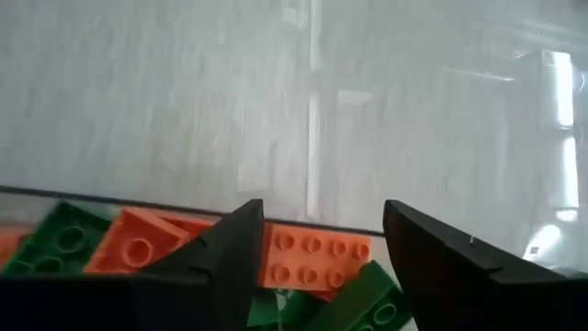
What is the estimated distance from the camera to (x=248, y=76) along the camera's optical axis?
215mm

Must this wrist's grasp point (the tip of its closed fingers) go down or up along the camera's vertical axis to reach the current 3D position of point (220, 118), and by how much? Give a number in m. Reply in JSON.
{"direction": "up", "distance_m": 0.052}

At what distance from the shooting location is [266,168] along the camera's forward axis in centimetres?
21.4

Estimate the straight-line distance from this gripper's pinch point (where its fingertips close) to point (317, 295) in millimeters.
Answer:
74

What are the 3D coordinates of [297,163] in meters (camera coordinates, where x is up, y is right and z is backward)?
(0.003, 0.002, -0.221)

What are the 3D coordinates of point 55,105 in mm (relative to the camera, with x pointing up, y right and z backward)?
(37, -145, -180)

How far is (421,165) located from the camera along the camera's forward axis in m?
0.252

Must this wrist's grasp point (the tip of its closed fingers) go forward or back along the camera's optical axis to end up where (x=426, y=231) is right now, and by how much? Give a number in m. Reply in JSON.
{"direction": "back", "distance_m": 0.029}

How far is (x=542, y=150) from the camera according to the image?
0.295 metres

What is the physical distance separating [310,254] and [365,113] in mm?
129

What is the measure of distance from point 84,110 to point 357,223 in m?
0.202

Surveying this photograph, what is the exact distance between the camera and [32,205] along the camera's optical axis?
174 mm

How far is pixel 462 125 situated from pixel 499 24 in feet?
0.380

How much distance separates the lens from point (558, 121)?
0.304 metres

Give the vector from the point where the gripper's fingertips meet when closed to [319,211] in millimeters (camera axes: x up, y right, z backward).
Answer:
(-15, 8, -114)

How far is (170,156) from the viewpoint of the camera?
197mm

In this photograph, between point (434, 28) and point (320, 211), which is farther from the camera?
point (434, 28)

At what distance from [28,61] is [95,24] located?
0.044m

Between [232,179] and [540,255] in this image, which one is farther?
[540,255]

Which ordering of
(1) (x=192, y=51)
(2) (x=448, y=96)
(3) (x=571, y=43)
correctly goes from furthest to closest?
(3) (x=571, y=43) > (2) (x=448, y=96) > (1) (x=192, y=51)

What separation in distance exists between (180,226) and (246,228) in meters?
0.090

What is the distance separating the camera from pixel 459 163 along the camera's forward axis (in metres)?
0.264

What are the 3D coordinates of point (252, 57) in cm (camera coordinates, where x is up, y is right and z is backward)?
(7.9, -3.0, -21.7)

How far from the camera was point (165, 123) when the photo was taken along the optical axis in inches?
7.75

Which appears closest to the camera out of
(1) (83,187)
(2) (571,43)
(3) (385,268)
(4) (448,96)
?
(1) (83,187)

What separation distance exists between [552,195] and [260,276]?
31.3cm

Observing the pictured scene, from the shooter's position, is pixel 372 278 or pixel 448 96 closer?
pixel 372 278
